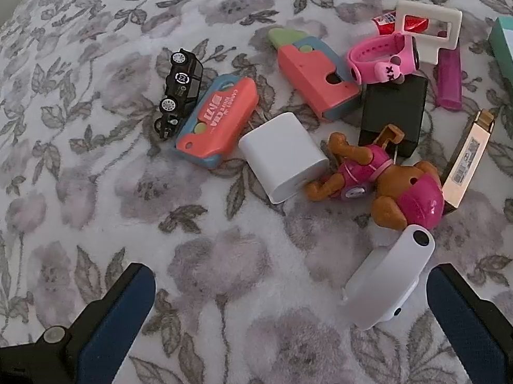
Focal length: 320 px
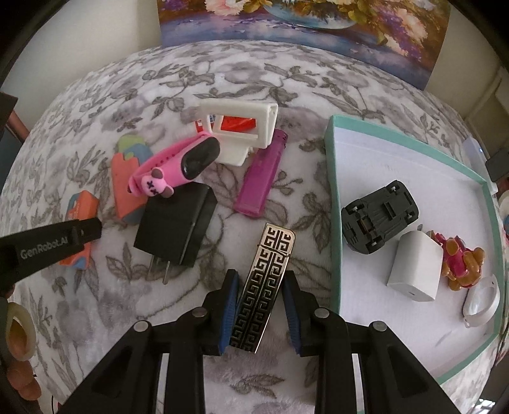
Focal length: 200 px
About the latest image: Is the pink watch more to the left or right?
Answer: left
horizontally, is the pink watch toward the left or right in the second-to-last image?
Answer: right
